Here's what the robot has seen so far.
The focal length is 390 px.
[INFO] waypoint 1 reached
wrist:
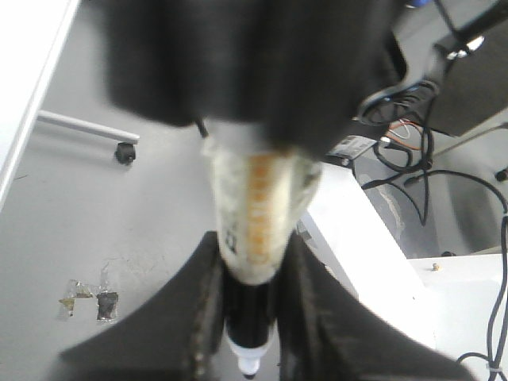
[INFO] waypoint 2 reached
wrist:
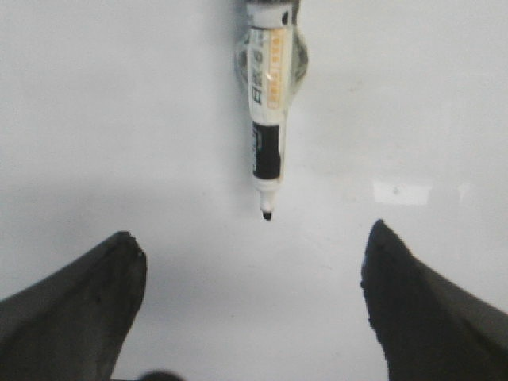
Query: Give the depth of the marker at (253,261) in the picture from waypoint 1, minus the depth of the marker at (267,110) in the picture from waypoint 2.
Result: -55 millimetres
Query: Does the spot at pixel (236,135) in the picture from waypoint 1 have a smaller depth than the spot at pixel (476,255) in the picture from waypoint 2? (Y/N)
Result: Y
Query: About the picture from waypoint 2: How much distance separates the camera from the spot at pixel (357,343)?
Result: 304 millimetres
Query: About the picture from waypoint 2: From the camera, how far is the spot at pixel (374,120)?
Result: 187 millimetres
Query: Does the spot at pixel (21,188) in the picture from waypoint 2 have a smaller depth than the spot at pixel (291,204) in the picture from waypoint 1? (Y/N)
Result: N
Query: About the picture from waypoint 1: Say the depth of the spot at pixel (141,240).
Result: 1133 millimetres
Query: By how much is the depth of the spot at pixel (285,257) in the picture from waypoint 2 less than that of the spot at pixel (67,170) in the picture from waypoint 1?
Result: 863 millimetres
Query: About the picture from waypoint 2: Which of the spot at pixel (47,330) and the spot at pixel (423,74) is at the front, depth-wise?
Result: The spot at pixel (47,330)
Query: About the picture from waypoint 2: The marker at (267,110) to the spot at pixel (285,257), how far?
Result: 124 millimetres
